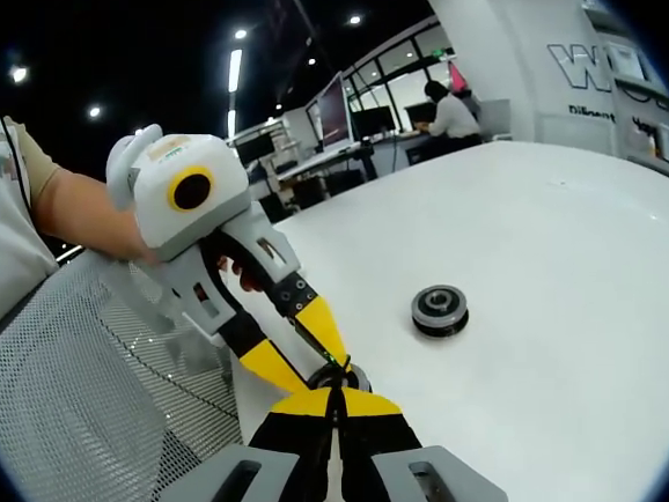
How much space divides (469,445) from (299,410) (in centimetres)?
9.5

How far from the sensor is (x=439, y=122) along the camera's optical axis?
5.598ft

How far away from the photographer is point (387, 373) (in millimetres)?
148

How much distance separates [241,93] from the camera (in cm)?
330.6

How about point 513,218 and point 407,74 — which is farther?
point 407,74

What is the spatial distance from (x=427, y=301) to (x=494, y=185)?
0.359m

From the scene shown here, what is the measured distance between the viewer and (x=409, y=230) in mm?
328

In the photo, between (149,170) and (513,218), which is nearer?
(149,170)

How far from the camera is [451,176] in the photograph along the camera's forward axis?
511 millimetres

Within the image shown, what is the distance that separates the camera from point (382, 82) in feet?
11.229

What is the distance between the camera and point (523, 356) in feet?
0.371

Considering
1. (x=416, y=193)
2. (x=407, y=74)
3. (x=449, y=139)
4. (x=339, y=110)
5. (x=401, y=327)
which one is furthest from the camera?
(x=407, y=74)

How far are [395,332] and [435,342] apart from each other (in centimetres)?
3.4

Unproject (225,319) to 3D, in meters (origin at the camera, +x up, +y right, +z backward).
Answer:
(-0.039, -0.064, -0.128)

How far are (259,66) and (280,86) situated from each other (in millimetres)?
3005

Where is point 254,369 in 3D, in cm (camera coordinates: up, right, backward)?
(-6.5, -4.5, -11.9)

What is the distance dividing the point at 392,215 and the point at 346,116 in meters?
0.420

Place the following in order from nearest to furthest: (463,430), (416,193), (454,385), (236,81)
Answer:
1. (463,430)
2. (454,385)
3. (416,193)
4. (236,81)

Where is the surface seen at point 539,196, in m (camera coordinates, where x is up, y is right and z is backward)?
(0.098, 0.339, -0.294)

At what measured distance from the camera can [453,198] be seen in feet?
1.268

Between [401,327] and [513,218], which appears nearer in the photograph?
[401,327]

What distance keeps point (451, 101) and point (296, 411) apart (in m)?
2.223

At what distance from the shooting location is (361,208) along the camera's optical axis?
0.483 m
